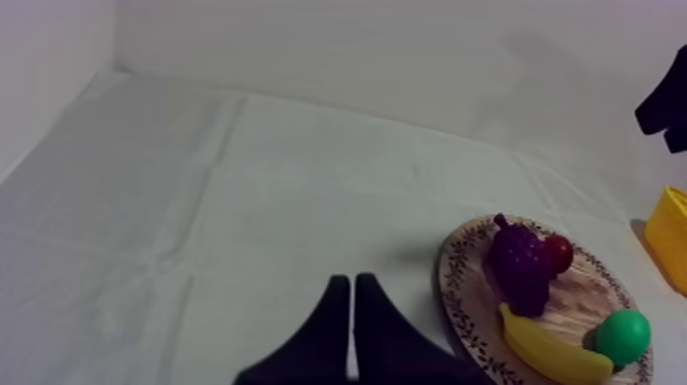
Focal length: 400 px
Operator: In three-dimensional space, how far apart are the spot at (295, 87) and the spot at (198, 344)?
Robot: 48.3 cm
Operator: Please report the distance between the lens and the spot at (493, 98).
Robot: 69.0 cm
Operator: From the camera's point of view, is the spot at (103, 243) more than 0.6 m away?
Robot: No
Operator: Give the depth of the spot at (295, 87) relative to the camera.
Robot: 65.5 cm
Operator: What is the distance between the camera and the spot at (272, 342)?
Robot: 29.7 cm
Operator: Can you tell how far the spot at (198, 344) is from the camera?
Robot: 27.7 cm
